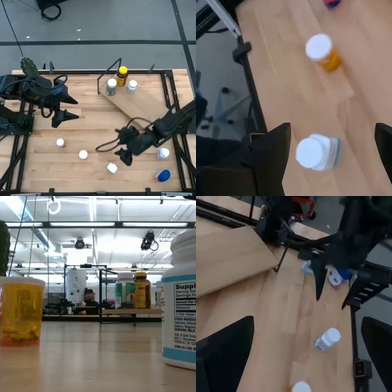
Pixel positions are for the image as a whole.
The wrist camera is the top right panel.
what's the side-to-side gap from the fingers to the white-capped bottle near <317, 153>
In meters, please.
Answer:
From here, 0.012 m left.
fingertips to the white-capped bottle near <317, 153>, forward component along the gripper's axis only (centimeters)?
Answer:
9.4 cm or so.
